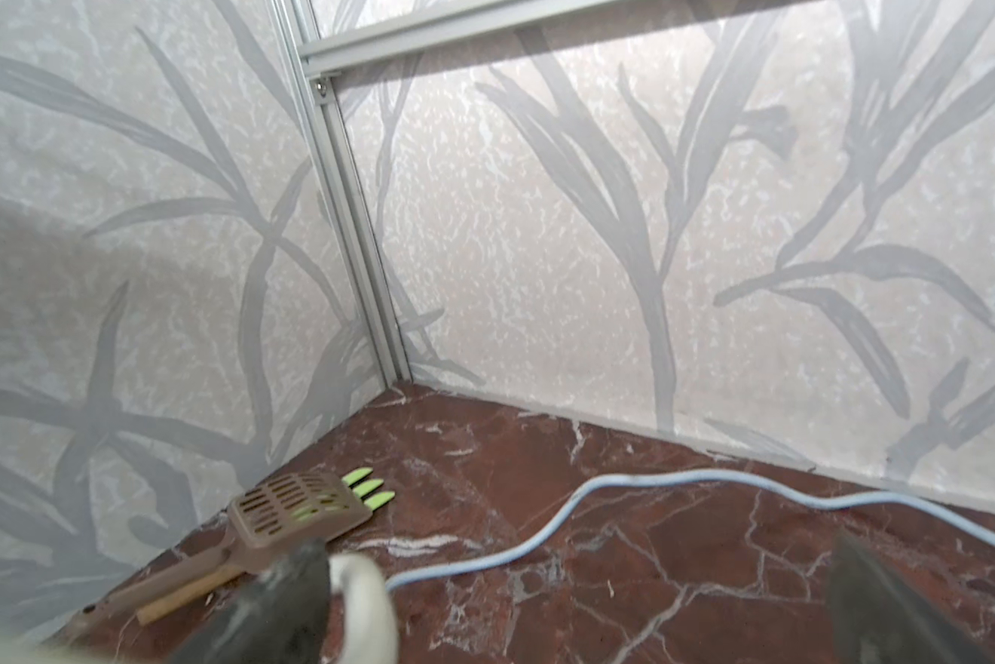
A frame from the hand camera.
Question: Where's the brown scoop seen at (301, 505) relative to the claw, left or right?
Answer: left

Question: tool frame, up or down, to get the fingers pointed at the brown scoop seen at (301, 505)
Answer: down

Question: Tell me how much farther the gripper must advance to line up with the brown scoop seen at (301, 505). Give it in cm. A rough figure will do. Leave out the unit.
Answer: 24

